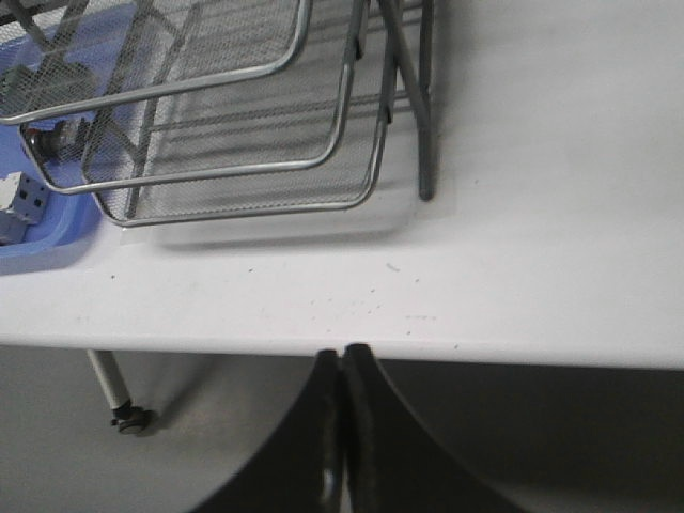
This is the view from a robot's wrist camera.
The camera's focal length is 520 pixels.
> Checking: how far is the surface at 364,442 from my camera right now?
7.6 centimetres.
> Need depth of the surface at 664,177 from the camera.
32.9 centimetres.
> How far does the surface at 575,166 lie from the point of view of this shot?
35.4 centimetres.
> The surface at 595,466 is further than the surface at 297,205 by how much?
53.5 centimetres.
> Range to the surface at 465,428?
100.9 centimetres.
